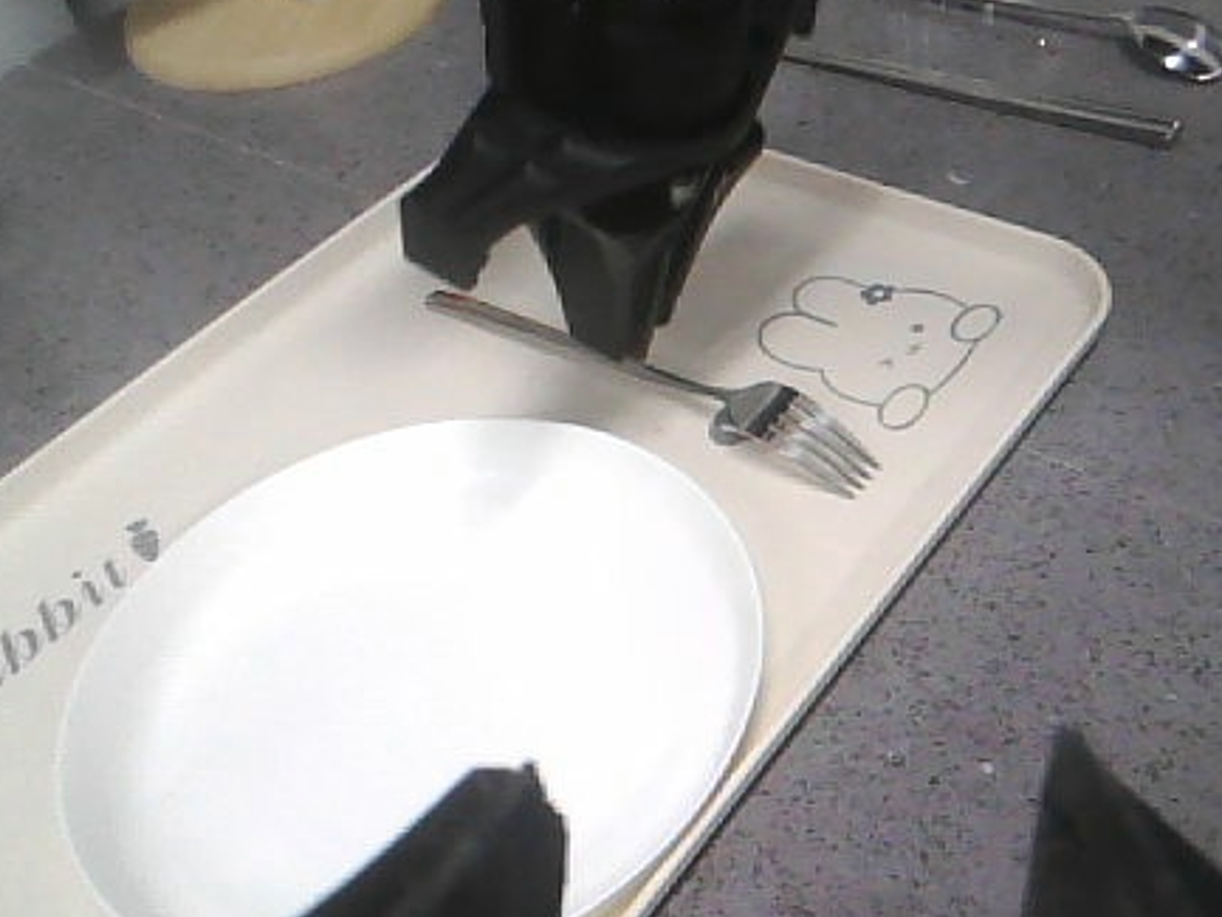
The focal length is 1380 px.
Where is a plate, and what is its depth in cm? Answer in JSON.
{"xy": [427, 605], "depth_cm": 39.9}
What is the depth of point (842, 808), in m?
0.350
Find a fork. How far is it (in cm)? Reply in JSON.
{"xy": [771, 416], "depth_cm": 44.0}
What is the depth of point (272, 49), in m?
0.618
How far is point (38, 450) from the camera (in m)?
0.467
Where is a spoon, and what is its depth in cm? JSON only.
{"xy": [1166, 35], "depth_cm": 57.2}
